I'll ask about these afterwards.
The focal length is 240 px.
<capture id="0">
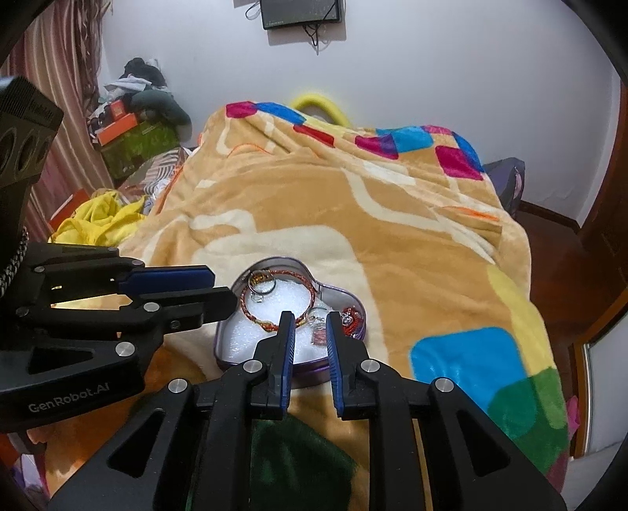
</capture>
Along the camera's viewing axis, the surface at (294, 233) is twenty-four centimetres out.
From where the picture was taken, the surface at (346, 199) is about twenty-six centimetres away.
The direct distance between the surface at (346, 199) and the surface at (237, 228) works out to twelve centimetres.
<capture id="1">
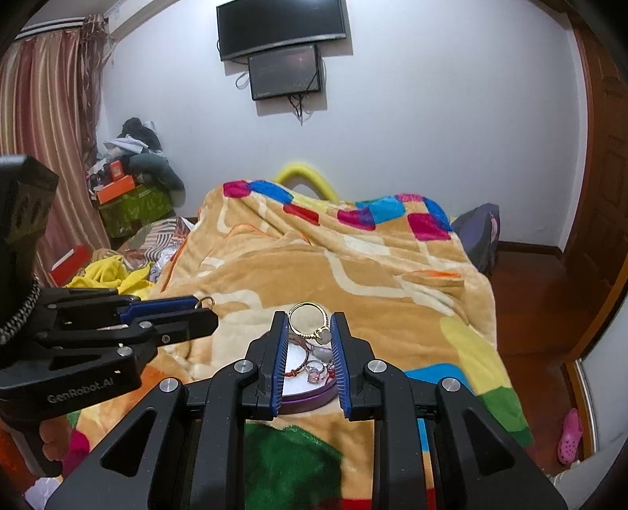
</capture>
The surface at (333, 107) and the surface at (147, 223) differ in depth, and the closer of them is the surface at (333, 107).
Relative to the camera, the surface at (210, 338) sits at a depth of twenty-nine centimetres.
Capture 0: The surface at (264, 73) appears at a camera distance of one hundred six centimetres.
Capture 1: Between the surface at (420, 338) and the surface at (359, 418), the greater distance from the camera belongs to the surface at (420, 338).
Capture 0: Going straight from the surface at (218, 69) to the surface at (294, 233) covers one hundred fifty centimetres.
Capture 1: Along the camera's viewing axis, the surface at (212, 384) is seven centimetres out.
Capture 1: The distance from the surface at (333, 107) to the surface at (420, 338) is one hundred twenty-nine centimetres.
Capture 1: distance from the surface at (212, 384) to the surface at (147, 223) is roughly one hundred seventy-one centimetres
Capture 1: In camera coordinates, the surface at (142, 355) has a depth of eight centimetres.
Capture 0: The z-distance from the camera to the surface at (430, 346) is sixteen centimetres.
